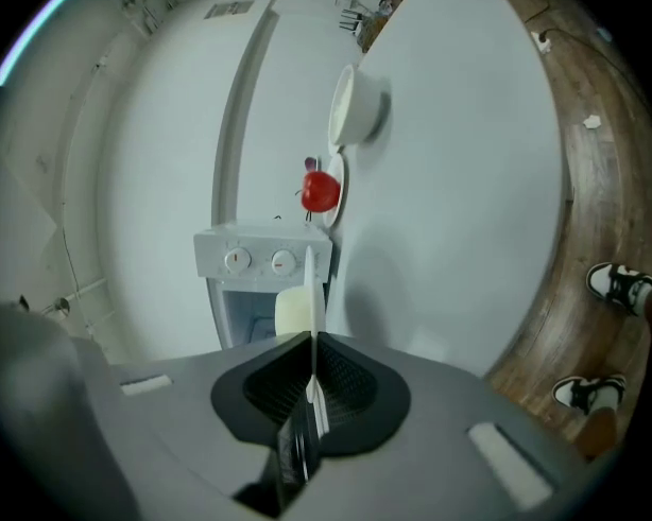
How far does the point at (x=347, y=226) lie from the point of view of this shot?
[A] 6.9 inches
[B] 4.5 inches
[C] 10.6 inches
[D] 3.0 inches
[C]
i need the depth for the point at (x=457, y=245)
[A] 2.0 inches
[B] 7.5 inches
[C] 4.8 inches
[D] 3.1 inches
[D]
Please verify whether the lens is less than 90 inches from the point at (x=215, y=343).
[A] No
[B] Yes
[B]
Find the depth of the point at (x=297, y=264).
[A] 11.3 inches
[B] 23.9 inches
[A]
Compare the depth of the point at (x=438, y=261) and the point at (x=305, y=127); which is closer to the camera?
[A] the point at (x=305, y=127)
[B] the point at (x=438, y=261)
[B]
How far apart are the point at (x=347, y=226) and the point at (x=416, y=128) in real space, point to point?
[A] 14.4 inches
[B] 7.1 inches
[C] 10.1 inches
[B]
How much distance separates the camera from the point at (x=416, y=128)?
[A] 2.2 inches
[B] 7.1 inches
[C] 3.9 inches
[C]
